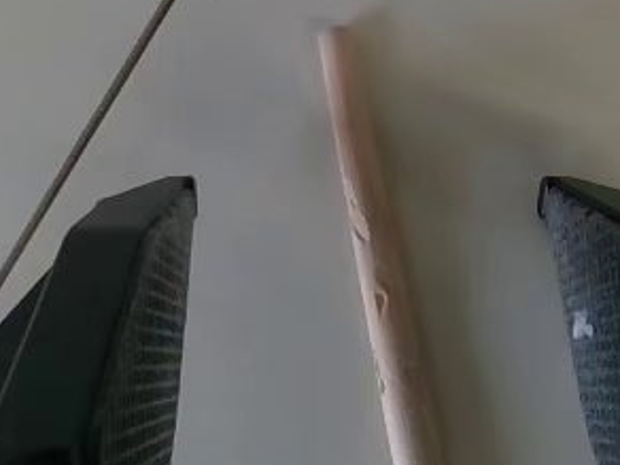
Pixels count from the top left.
**Question:** Point to the chopstick.
**Answer:** (387,332)

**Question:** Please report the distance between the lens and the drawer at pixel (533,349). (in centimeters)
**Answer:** Not in view

